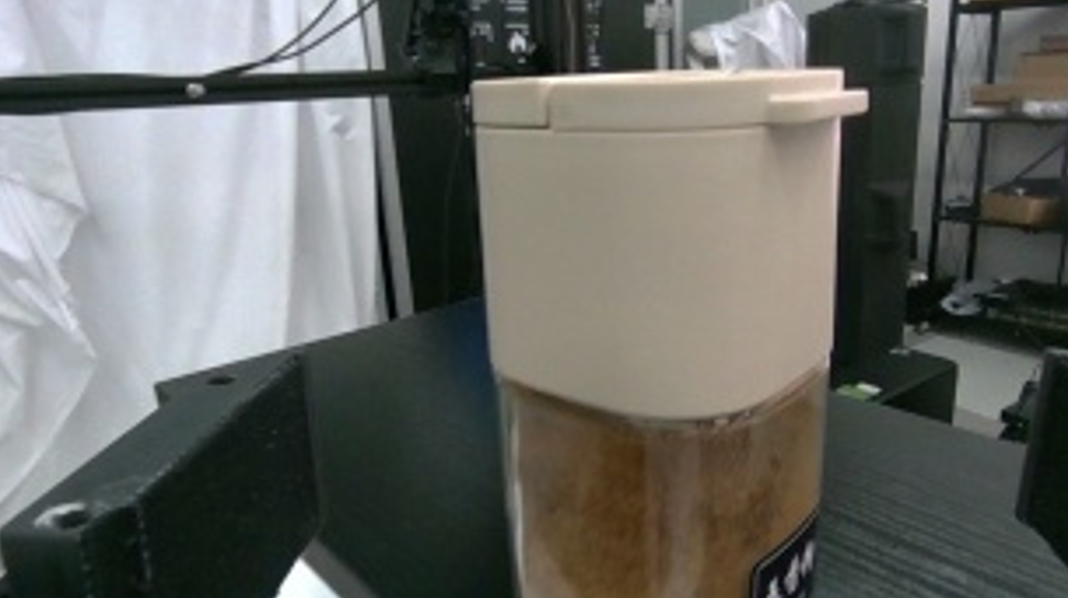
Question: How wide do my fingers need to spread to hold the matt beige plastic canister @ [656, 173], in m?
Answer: 0.062 m.

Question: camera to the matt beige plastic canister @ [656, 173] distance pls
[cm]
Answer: 11.4 cm.

